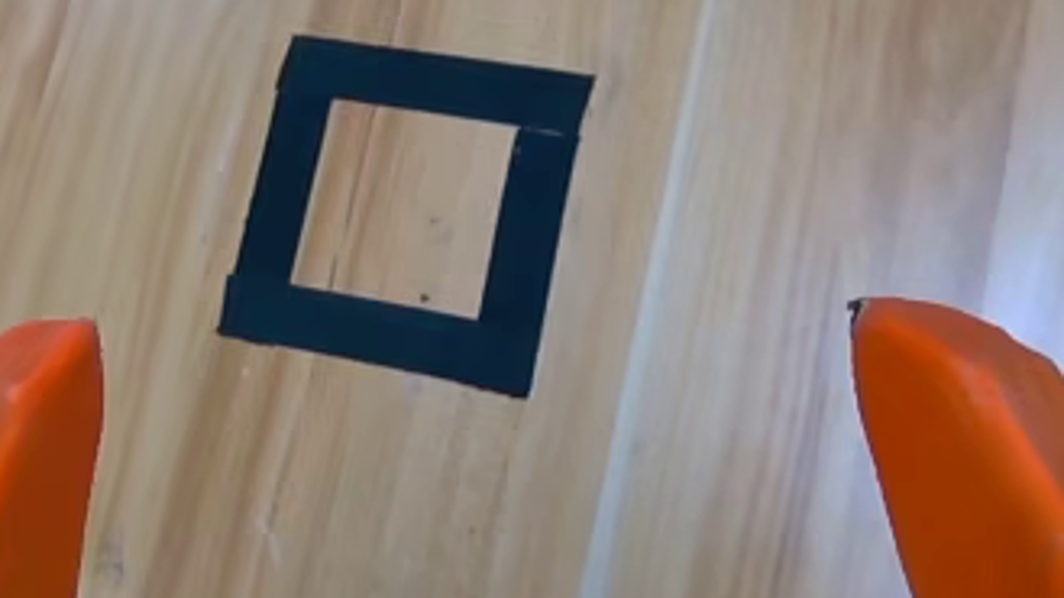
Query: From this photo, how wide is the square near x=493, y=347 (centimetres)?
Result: 10.1
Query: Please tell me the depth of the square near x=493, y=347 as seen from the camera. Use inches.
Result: 15.1
